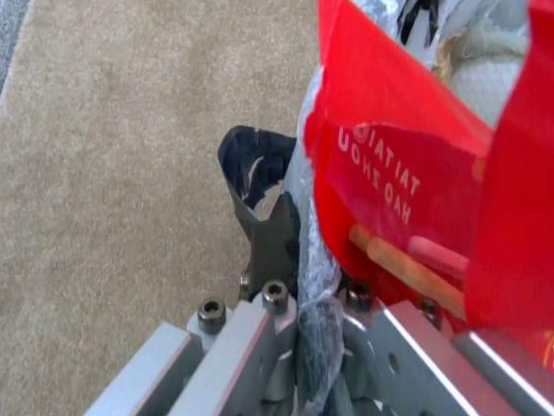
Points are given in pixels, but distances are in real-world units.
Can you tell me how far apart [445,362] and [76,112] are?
560 millimetres

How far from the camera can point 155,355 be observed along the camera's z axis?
2.98 inches

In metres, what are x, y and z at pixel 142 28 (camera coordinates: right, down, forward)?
(-0.241, -0.241, 0.562)

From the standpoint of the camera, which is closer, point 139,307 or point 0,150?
point 139,307

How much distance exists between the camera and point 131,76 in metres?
0.520

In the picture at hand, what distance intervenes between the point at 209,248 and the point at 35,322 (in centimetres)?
22.2

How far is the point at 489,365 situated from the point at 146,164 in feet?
1.526

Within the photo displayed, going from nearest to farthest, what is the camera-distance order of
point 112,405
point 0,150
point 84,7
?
point 112,405
point 0,150
point 84,7

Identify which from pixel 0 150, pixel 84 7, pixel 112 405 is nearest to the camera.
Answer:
pixel 112 405

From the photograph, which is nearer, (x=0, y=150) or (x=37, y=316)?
(x=37, y=316)

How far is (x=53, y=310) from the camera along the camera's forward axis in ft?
1.247

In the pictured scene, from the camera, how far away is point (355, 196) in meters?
0.108

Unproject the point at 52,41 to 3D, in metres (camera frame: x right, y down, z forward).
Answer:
(-0.387, -0.215, 0.533)

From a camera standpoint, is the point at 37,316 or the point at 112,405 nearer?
the point at 112,405

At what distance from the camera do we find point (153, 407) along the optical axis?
68mm

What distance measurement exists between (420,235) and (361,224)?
1.9cm

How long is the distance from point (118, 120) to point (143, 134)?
0.046 m

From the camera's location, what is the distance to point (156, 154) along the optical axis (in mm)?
471

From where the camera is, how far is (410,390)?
7.9 cm

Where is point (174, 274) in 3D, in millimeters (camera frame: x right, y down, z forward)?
(-137, 67, 415)

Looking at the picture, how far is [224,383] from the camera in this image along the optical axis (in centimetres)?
6.8

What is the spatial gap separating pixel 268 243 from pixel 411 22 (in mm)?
79

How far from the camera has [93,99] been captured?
0.497 meters
